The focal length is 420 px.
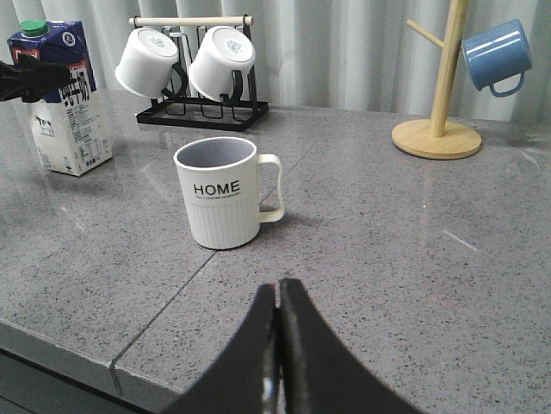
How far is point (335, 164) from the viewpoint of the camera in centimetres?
61.2

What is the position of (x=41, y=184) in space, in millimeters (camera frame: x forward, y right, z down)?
(605, -327, -18)

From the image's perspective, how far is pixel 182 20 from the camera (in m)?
0.73

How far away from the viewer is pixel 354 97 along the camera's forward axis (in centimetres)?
82.3

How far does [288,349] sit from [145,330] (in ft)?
0.99

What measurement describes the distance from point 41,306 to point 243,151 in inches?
9.42

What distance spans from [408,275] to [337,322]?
0.09 metres

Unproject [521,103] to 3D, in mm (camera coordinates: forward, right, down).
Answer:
(724, 421, -159)

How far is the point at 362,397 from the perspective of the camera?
6.4 cm

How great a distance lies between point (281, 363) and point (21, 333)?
36.0 centimetres

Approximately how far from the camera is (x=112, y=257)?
17.63 inches

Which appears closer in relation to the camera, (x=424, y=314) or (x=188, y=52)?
(x=424, y=314)

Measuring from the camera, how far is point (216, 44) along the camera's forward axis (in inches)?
25.51

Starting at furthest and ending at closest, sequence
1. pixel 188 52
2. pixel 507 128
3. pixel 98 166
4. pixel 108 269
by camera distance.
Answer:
pixel 188 52 → pixel 507 128 → pixel 98 166 → pixel 108 269

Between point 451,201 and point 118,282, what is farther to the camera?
point 451,201

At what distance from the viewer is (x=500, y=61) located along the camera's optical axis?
0.54m

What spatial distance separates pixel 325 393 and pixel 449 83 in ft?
2.04

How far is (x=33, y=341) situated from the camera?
0.36 m

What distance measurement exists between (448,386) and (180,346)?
20.1 cm

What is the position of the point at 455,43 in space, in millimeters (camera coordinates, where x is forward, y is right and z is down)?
(574, 245, -206)

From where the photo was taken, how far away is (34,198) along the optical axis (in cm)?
56.8

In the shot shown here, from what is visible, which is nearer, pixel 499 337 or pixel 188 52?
pixel 499 337

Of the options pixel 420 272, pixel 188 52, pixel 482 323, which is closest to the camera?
pixel 482 323
